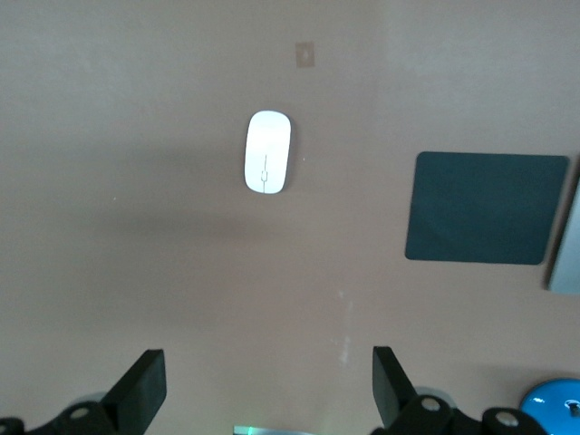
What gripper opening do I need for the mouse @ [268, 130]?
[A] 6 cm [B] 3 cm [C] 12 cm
A
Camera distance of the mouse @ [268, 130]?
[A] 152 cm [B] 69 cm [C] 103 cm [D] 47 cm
D
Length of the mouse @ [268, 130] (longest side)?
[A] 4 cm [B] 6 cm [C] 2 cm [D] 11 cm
D
